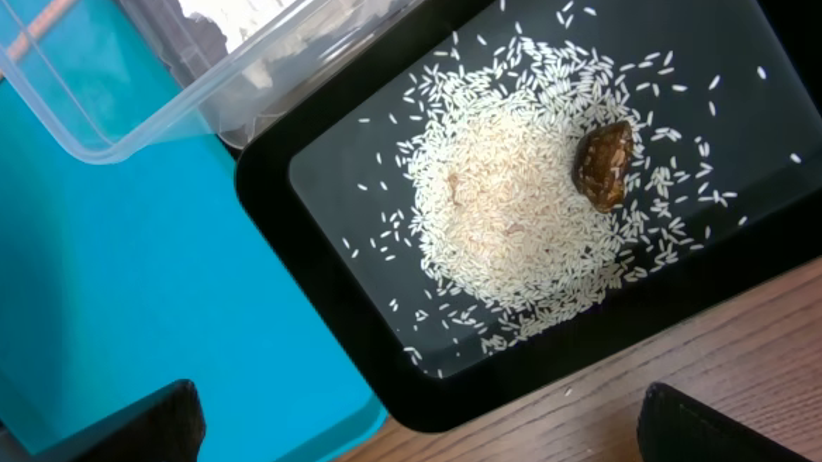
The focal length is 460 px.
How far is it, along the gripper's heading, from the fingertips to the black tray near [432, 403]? 13.8 centimetres
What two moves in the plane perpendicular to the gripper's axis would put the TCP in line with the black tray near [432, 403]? 0.8 centimetres right and 13.3 centimetres down
